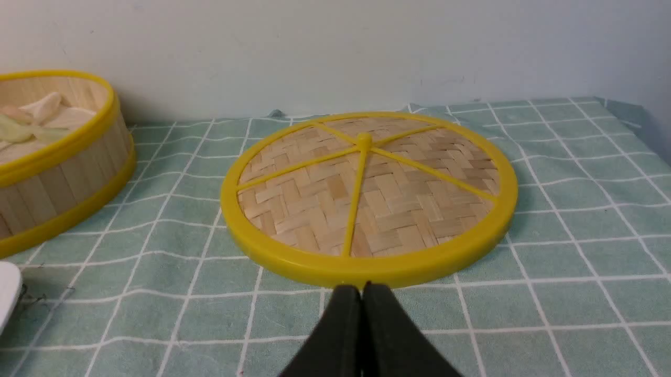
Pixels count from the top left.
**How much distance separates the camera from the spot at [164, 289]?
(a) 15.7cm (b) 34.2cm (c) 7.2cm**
(b) 34.2cm

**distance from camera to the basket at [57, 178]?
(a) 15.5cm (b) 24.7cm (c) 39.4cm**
(c) 39.4cm

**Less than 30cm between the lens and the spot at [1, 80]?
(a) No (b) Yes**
(a) No

